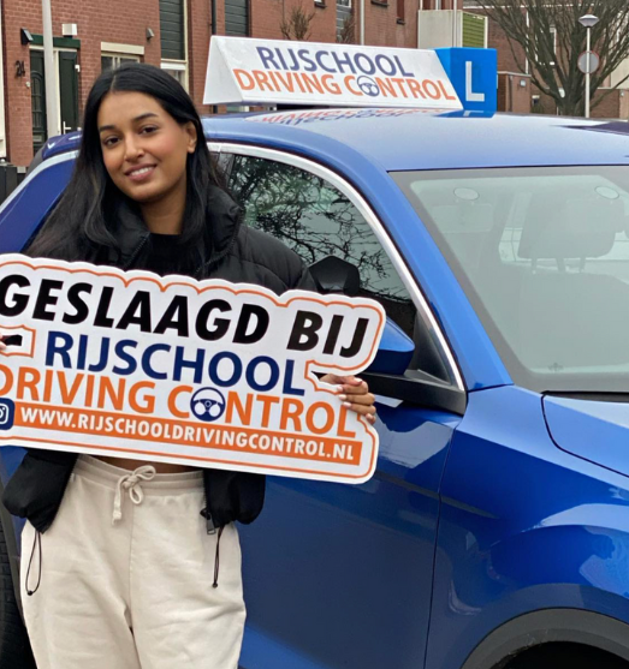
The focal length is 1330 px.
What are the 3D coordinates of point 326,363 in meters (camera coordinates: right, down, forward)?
(0.02, 0.05, 2.51)

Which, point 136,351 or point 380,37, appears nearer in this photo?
point 136,351

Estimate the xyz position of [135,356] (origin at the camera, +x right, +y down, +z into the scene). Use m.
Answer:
(-0.35, 0.04, 2.57)

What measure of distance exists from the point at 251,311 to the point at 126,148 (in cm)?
40

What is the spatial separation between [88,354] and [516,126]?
137 centimetres

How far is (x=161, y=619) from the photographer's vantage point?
2.52 metres

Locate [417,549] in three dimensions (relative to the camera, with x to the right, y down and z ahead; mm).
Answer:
(201, 418, 2576)

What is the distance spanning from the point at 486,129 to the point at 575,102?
4332 centimetres

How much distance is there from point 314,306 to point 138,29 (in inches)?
1021

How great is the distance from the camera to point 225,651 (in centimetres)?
256

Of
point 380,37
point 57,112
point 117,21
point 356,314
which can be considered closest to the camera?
point 356,314

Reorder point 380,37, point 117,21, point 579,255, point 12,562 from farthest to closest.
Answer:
point 380,37
point 117,21
point 12,562
point 579,255

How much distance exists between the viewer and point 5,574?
3781 millimetres

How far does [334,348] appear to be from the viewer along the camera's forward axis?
8.21 ft

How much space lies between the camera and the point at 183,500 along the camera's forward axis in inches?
99.1

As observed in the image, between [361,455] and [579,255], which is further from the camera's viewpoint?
[579,255]

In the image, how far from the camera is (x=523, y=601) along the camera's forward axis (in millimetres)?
2341

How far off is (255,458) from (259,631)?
2.13ft

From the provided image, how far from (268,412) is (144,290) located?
0.33m

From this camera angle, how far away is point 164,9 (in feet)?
94.6

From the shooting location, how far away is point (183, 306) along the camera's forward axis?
8.26 ft

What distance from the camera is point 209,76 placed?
460cm
